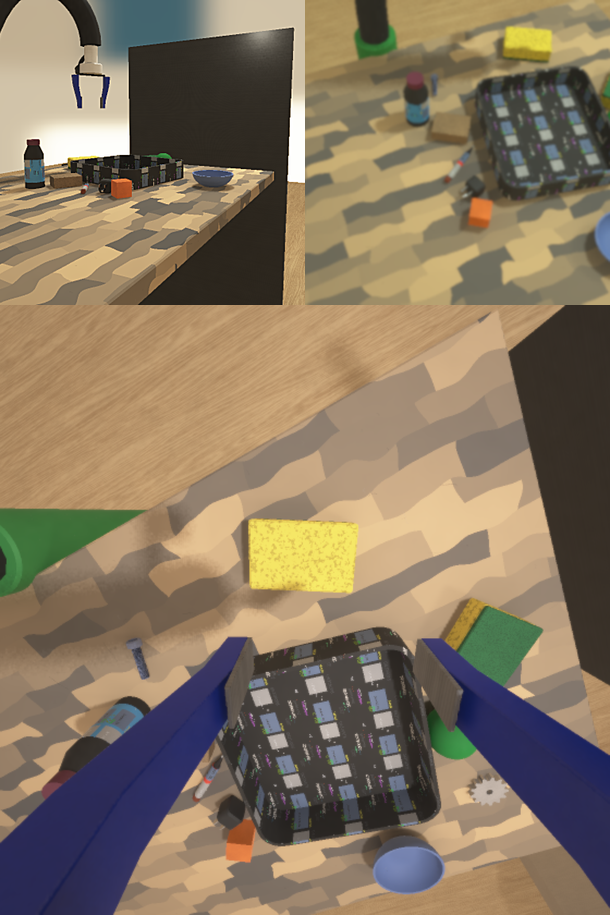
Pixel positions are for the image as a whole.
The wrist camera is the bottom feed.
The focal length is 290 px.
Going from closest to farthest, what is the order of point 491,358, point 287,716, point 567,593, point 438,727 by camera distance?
point 491,358
point 438,727
point 287,716
point 567,593

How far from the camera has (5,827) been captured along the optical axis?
44.3 centimetres

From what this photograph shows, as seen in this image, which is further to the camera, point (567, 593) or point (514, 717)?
point (567, 593)

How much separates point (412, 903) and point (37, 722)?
2.321m

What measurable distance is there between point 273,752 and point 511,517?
382 mm

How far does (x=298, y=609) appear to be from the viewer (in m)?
0.323

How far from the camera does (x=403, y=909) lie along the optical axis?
69.33 inches

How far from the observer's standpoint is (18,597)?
0.326 metres

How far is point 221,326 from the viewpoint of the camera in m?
0.892

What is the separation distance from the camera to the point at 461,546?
0.976 ft

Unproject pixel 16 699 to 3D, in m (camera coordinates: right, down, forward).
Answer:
(-0.364, 0.113, 0.369)

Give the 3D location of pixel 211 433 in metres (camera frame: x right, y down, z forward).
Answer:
(-0.313, -0.594, 0.984)

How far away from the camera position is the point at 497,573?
30.6 centimetres

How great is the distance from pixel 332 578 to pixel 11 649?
38.6 centimetres

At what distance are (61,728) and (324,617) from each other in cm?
37.4

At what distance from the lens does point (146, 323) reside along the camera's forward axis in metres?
0.895

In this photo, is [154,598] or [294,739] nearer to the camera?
[154,598]
